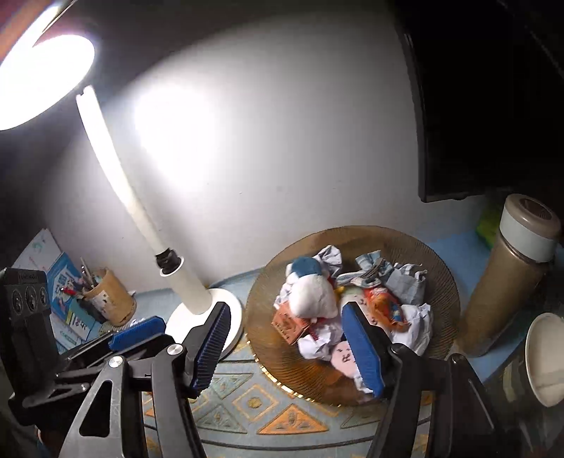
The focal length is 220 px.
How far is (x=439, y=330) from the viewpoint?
0.19 metres

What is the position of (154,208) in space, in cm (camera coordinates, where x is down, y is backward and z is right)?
(-7.0, -32.2, -22.4)

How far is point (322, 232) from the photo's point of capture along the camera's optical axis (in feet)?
1.16

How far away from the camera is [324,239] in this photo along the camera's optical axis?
356 millimetres

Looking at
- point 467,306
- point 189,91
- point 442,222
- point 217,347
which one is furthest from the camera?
point 442,222

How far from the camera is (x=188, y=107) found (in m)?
0.23

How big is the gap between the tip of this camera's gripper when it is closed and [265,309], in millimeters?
173

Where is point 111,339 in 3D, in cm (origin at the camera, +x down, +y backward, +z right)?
(8.0, -13.5, -15.4)

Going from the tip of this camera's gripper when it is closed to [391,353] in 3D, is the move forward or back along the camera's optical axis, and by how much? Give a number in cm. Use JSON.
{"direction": "back", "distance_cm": 5.7}

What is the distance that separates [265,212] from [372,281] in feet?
0.61

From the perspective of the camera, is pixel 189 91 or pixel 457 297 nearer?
pixel 457 297

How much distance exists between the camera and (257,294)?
29.6 cm

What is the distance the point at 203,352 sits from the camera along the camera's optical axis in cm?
7.3

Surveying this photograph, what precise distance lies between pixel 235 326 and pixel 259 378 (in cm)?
9.5

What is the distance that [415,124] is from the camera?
0.786ft

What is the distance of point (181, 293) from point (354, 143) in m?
0.35

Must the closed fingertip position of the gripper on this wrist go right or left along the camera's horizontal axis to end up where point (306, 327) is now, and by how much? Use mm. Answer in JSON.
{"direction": "right", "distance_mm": 24}

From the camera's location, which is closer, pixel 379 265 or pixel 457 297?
pixel 457 297

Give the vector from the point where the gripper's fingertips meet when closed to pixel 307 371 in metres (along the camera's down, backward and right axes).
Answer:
(0.107, -0.098, 0.026)

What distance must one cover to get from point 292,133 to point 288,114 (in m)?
0.03

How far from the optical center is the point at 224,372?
27.5cm

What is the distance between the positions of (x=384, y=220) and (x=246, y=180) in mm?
234

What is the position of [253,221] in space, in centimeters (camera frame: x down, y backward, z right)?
(-4.5, -34.4, -4.9)

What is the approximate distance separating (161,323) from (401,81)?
1.334 feet

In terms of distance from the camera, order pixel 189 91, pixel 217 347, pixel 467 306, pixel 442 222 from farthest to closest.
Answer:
pixel 442 222, pixel 189 91, pixel 467 306, pixel 217 347

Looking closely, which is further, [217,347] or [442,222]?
[442,222]

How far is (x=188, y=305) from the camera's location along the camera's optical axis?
1.130 ft
